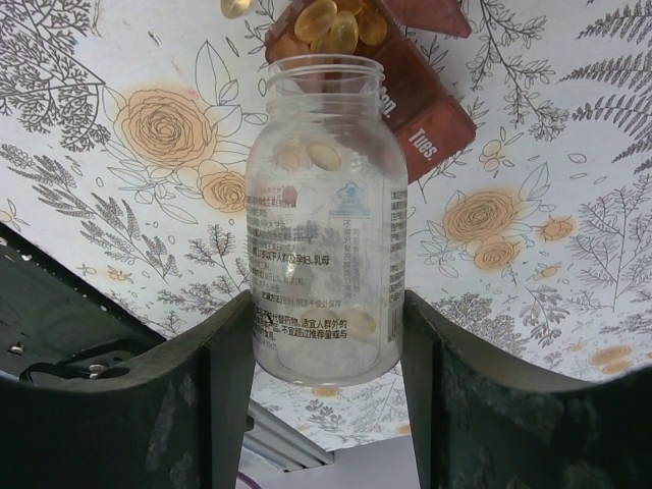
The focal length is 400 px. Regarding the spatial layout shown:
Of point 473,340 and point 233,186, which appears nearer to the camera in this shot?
point 473,340

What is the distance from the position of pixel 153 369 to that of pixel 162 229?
15.5cm

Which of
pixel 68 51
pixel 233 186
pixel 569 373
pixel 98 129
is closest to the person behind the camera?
pixel 68 51

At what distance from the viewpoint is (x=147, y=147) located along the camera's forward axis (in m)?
0.180

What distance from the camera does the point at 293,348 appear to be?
0.372ft

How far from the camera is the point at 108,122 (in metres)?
0.169

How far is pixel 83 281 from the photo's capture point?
243mm

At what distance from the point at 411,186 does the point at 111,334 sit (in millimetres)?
232

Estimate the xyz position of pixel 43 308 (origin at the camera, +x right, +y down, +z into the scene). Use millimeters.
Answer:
(-185, 38, 255)

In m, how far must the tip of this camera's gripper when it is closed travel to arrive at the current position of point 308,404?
0.306

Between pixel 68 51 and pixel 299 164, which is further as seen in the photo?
pixel 68 51

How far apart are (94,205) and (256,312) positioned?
13.1cm

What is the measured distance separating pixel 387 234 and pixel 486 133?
0.362 feet

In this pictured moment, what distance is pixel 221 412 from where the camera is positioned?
0.097 m

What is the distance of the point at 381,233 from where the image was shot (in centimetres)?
11.2

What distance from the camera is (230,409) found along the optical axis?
10.6cm

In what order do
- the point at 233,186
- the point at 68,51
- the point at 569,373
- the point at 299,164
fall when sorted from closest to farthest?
1. the point at 299,164
2. the point at 68,51
3. the point at 233,186
4. the point at 569,373

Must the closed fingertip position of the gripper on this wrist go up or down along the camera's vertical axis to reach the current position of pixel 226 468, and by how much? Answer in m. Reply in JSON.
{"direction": "down", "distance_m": 0.037}

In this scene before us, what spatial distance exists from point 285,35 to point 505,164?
0.434 feet

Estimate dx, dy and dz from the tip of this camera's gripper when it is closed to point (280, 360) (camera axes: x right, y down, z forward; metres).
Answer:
(-0.013, 0.013, -0.033)

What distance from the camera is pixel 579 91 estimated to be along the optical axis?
17.8 centimetres

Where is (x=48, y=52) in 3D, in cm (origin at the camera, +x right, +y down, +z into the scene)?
(-10.5, -7.3, 14.7)

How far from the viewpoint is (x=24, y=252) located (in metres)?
0.219

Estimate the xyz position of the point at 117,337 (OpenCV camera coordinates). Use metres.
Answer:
(-0.154, 0.065, 0.288)

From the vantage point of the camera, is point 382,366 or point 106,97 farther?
point 106,97

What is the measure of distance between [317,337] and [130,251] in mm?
161

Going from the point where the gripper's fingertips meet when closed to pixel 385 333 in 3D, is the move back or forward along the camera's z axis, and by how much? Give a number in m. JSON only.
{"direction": "back", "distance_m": 0.031}
